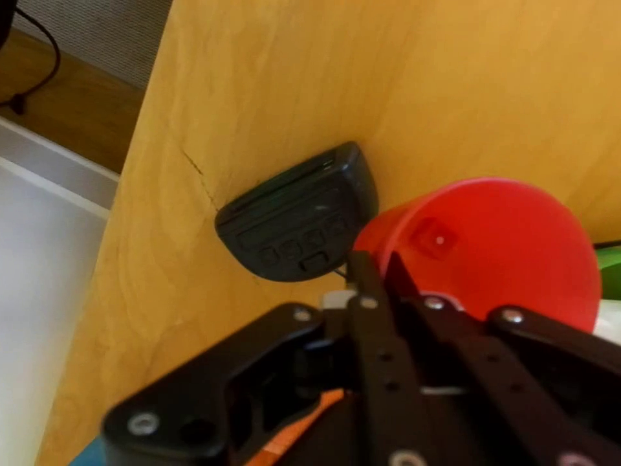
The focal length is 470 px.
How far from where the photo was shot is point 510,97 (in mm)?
281

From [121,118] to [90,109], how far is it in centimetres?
8.4

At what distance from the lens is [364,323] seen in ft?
0.379

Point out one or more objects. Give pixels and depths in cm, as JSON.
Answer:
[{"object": "cup", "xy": [514, 239], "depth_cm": 19.6}]

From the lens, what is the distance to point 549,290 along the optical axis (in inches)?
7.50

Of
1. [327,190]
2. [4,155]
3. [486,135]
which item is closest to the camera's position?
[327,190]

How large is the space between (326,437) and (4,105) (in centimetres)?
142.6

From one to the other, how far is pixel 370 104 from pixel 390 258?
15.8 centimetres

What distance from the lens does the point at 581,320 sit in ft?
0.596

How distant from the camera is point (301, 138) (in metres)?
0.304

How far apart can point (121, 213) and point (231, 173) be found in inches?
3.57

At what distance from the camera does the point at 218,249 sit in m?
0.337

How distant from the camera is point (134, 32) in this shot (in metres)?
1.098

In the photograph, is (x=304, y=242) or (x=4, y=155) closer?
(x=304, y=242)

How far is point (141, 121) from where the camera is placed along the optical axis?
12.36 inches

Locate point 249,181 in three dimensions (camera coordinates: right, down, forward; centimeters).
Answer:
(-4.2, -3.5, 31.8)

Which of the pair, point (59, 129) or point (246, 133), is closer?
point (246, 133)

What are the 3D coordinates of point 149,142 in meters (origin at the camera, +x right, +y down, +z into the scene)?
(-0.110, -0.062, 0.318)
